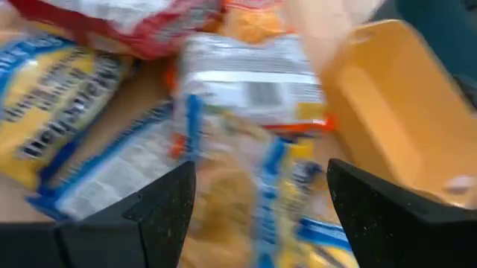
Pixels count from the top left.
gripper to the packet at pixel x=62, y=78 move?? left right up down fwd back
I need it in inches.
5.0 inches left, 1.3 inches up and 2.6 inches forward in the hand's frame.

